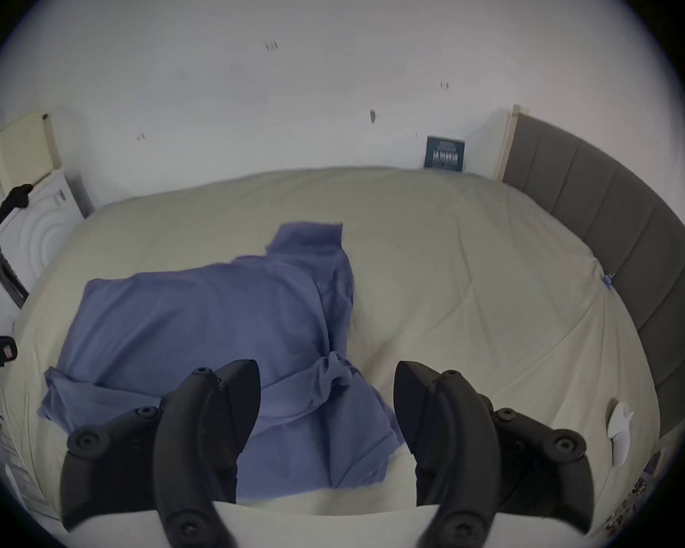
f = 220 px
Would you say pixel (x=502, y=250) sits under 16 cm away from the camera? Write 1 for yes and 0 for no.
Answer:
0
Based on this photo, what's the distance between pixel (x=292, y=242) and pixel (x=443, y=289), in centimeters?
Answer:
24.8
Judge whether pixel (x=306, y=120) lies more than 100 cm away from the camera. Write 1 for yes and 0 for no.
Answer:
0
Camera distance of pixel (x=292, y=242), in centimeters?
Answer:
33.9
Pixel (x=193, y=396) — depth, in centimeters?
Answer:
5.9
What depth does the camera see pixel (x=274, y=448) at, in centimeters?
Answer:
17.2
